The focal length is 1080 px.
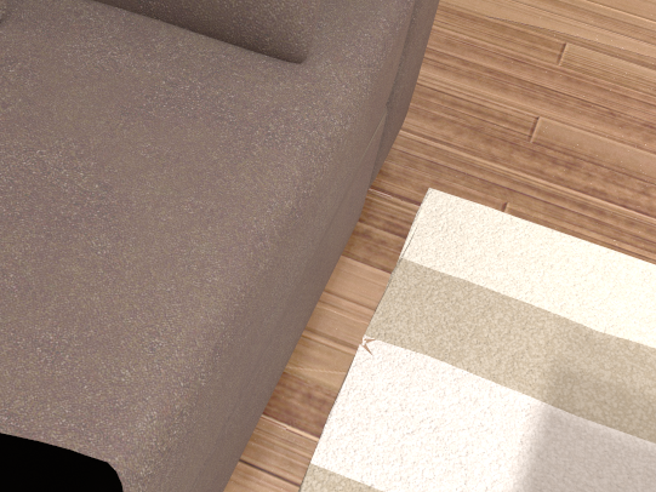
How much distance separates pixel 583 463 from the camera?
158cm

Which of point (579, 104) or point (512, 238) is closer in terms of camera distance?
point (512, 238)

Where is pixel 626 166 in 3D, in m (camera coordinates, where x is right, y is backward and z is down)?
(0.55, -2.03, -0.15)

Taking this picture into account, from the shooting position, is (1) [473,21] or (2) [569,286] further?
(1) [473,21]

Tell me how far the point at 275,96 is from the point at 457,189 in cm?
81

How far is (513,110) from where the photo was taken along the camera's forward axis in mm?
2096

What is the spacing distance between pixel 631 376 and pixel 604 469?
183 mm

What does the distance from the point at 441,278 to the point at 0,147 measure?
0.91m

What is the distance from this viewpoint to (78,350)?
910 millimetres

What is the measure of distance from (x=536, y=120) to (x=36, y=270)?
1.34 meters

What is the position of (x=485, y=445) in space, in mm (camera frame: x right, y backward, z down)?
(225, -1576, 287)

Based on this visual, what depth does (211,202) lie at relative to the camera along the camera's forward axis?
3.44 feet

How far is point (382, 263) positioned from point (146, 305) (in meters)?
0.87

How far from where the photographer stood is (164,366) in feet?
3.03

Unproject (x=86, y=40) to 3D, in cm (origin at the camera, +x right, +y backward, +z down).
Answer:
(-26, -115, -22)

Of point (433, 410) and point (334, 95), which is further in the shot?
point (433, 410)

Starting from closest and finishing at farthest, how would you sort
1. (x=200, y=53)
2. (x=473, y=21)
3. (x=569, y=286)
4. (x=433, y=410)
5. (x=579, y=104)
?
1. (x=200, y=53)
2. (x=433, y=410)
3. (x=569, y=286)
4. (x=579, y=104)
5. (x=473, y=21)

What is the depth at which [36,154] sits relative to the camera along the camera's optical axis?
1034 mm

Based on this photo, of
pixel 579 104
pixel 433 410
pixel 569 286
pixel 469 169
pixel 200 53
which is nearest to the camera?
pixel 200 53

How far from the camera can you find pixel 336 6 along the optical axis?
131 centimetres

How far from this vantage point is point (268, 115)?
1149mm

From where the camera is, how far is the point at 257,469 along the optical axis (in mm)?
1492
